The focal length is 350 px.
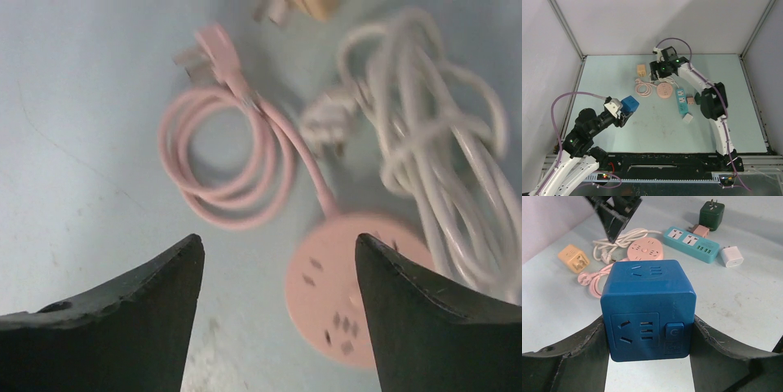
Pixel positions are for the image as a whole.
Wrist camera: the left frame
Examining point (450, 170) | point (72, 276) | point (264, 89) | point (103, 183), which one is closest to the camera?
point (450, 170)

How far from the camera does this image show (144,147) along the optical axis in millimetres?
290

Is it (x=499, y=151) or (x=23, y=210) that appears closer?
(x=499, y=151)

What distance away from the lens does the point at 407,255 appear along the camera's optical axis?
0.204 metres

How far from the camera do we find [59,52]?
0.305 m

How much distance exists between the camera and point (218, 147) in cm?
26.8

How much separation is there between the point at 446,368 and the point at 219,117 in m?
0.230

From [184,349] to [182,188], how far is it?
0.169 meters

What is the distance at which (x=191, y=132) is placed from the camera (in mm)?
274

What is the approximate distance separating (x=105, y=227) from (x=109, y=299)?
0.835 ft

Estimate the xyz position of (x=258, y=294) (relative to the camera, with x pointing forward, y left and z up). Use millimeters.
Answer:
(274, 1, -77)

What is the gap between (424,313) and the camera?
73 millimetres

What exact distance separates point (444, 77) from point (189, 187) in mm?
188

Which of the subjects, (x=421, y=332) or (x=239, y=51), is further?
(x=239, y=51)

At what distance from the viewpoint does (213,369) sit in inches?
11.77

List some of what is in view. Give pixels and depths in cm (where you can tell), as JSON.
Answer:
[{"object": "pink plug", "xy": [205, 45], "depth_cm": 23.2}, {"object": "bundled white cable", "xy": [437, 164]}, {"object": "white plug", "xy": [326, 121], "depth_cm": 21.3}, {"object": "pink socket", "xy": [355, 286]}]

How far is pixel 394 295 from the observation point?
0.307ft

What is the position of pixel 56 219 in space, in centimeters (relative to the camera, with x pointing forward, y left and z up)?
(33.3, 18.9, -2.2)
